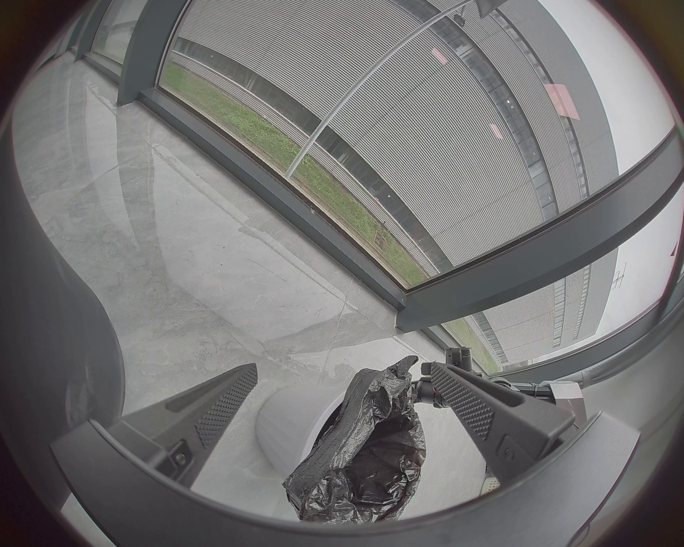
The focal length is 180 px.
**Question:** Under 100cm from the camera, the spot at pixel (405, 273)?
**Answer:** Yes.

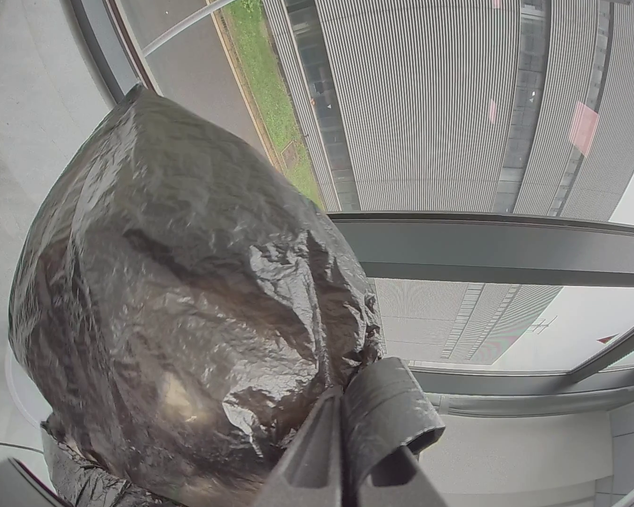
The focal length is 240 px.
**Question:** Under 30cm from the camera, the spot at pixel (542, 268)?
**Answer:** No.

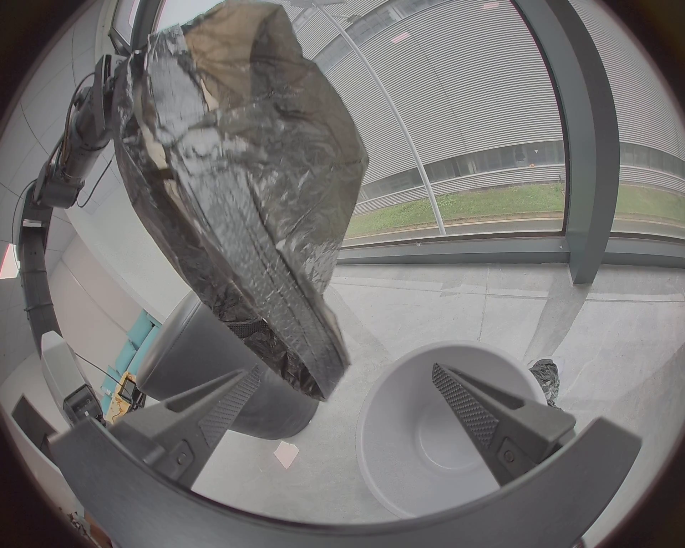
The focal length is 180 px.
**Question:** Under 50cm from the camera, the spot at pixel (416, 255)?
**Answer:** No.

